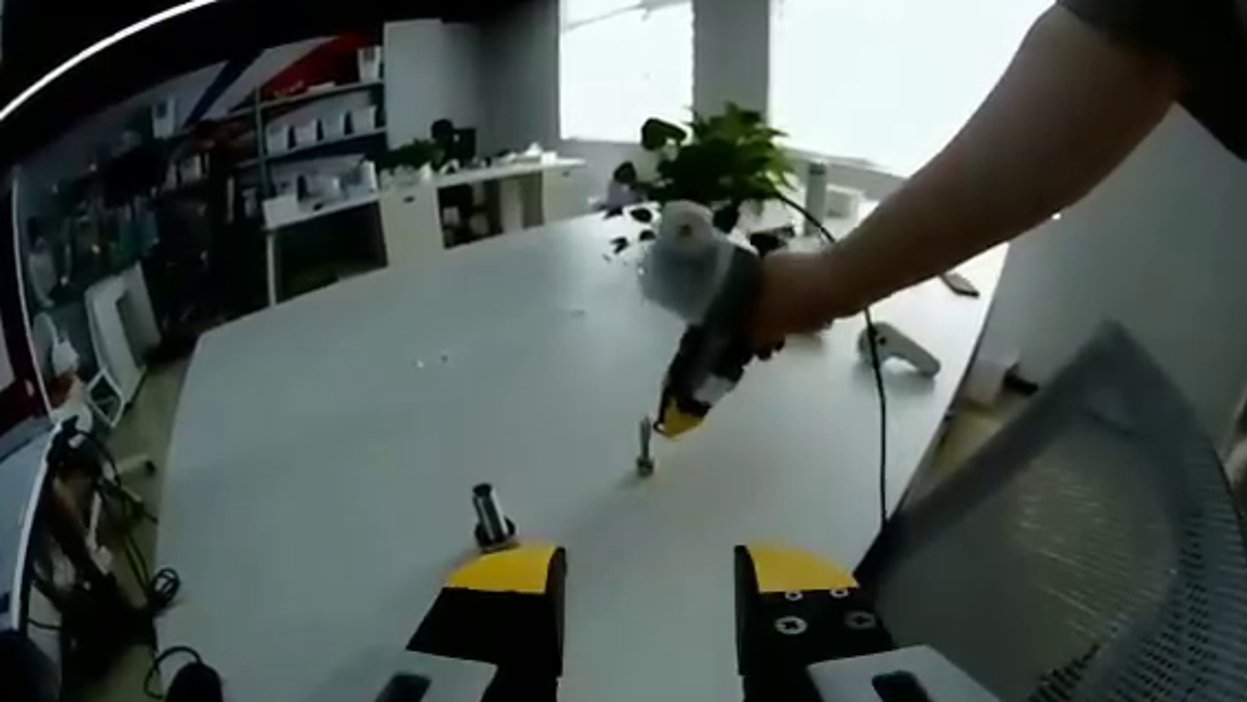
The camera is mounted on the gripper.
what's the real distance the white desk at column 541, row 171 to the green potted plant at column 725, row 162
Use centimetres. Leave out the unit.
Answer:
255.2
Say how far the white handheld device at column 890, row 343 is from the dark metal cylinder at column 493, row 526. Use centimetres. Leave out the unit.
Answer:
54.4
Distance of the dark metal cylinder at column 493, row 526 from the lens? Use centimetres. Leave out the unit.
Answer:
32.8
